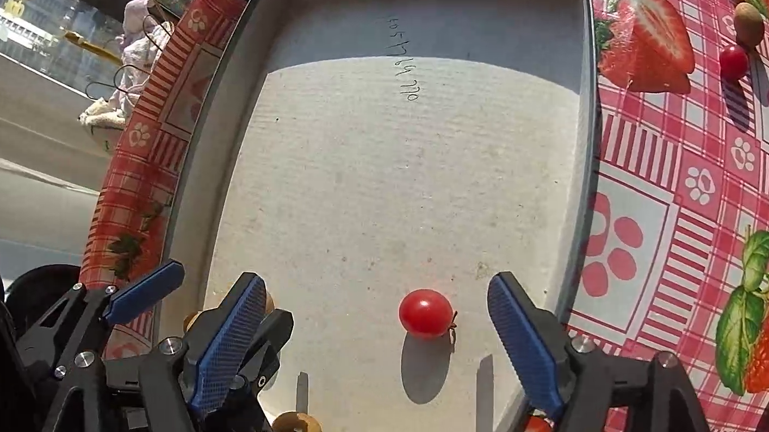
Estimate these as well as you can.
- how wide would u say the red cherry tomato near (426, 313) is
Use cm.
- I'd estimate 2 cm.
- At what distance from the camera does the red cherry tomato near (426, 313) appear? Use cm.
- Looks like 13 cm.
